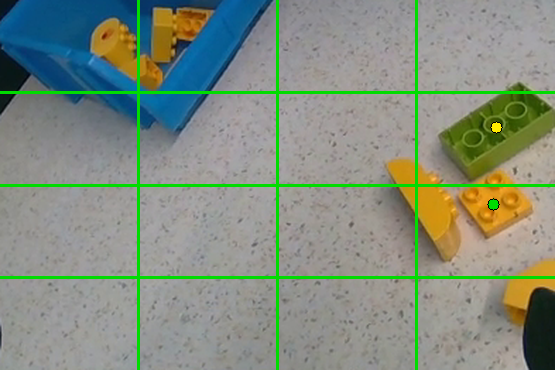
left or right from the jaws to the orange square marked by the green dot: right
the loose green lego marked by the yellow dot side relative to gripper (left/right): right
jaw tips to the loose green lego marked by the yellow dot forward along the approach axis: 24.8 centimeters
